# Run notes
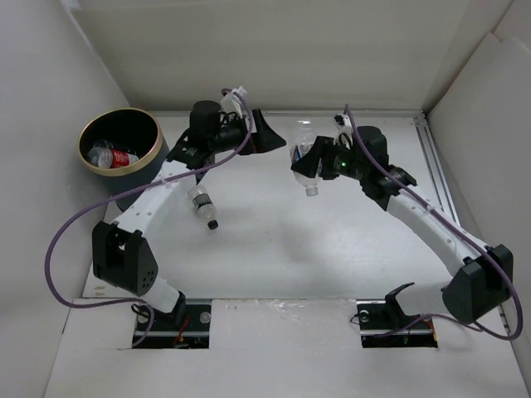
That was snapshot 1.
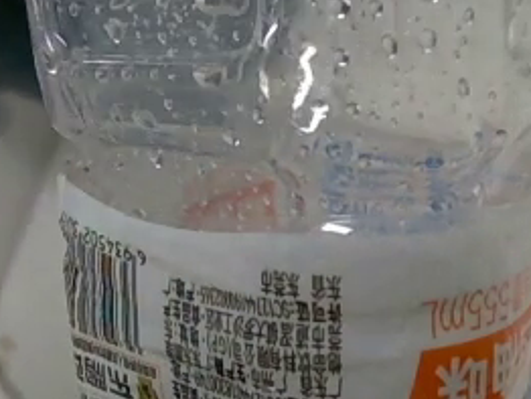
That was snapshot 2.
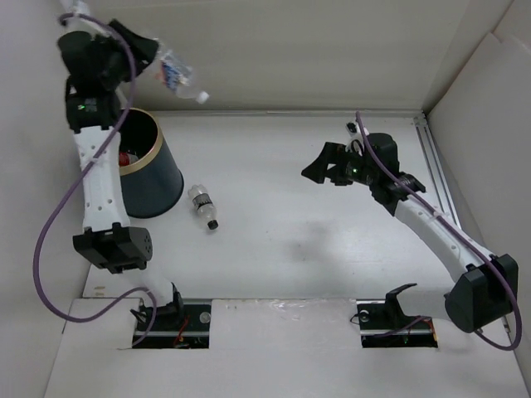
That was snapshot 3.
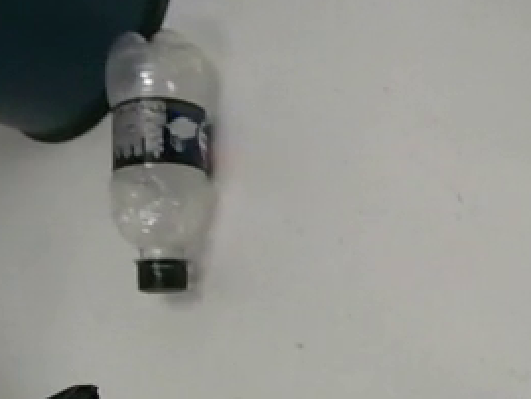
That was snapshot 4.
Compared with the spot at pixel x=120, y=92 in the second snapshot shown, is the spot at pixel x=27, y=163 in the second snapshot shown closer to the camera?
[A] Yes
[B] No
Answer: B
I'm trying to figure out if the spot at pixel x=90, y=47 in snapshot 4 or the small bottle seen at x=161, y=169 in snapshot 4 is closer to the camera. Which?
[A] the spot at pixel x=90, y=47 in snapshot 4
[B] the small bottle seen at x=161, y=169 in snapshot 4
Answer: B
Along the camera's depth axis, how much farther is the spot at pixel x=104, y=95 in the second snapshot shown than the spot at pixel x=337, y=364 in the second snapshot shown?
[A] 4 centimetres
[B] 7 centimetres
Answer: B
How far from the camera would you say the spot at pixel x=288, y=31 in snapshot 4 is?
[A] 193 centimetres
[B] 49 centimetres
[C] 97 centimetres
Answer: B
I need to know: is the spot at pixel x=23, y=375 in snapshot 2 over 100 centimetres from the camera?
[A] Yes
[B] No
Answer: B
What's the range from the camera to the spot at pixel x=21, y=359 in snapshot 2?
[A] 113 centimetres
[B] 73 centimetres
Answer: B
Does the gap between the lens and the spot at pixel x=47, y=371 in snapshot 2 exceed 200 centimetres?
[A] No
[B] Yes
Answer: A
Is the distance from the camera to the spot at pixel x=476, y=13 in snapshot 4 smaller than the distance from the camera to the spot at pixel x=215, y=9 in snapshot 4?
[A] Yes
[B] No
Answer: A
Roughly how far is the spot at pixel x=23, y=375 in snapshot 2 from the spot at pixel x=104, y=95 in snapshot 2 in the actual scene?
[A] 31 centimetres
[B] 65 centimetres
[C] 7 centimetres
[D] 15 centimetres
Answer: B
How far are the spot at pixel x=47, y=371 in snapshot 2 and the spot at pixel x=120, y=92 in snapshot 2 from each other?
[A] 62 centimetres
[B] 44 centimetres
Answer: A
